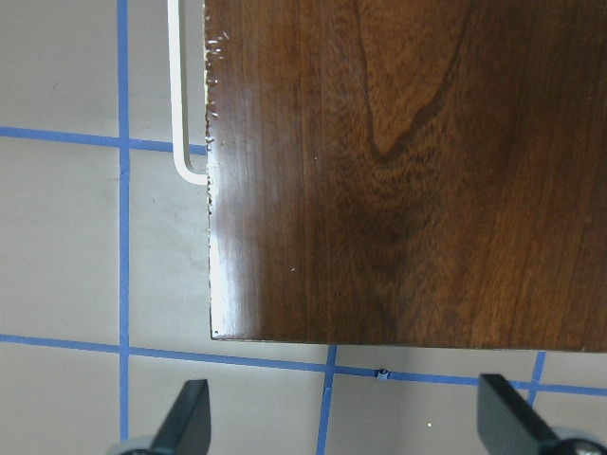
* **camera-to-surface at (214, 359) distance:** 51.8 centimetres
* **the surface at (386, 381) distance from viewpoint:** 52.3 centimetres
* **the surface at (111, 82) camera depth:** 44.3 centimetres
* **the surface at (446, 313) distance from viewpoint:** 26.9 centimetres
* **the surface at (533, 234) depth (from camera):** 25.7 centimetres
